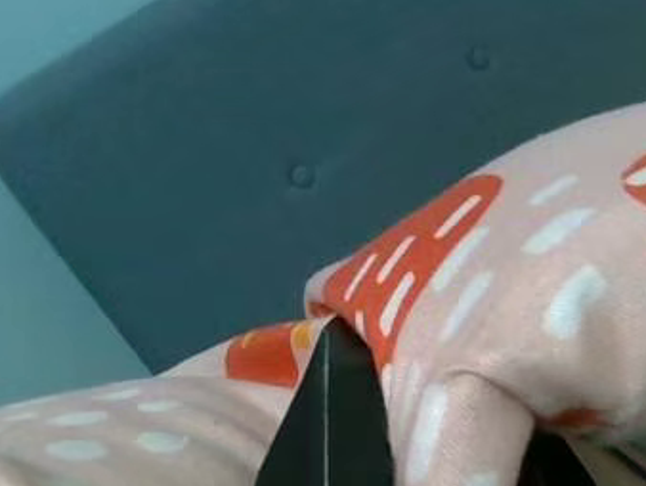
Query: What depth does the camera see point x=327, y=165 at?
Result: Estimated at 31.4 in.
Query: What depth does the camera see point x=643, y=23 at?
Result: Estimated at 34.0 in.
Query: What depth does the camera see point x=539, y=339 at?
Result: Estimated at 2.7 in.
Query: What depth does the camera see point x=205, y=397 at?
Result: Estimated at 4.8 in.
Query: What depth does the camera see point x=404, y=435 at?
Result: Estimated at 2.9 in.
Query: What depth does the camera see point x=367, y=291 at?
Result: Estimated at 3.9 in.
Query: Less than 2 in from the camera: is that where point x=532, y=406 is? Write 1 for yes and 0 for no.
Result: 0
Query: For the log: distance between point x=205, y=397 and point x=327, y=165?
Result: About 26.9 in apart.
